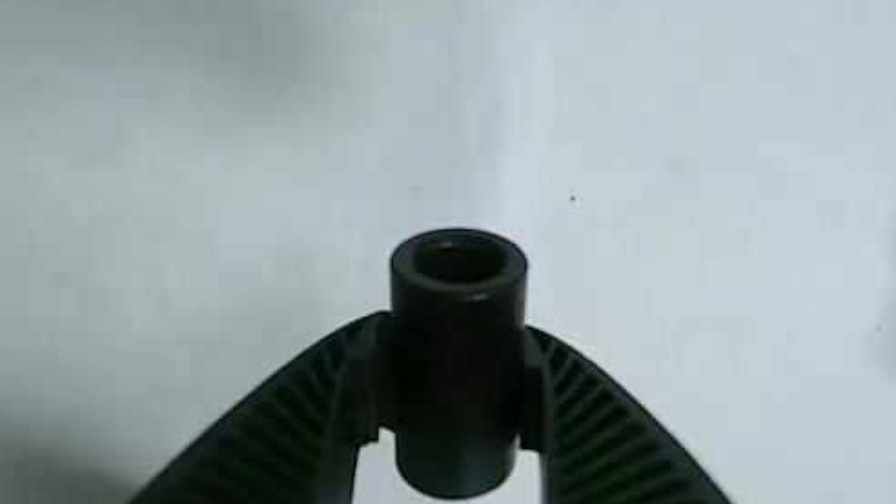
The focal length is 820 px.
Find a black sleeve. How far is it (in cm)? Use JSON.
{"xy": [461, 359], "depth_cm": 12.4}
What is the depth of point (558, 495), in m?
0.095
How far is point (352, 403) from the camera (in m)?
0.118
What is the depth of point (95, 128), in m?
0.190
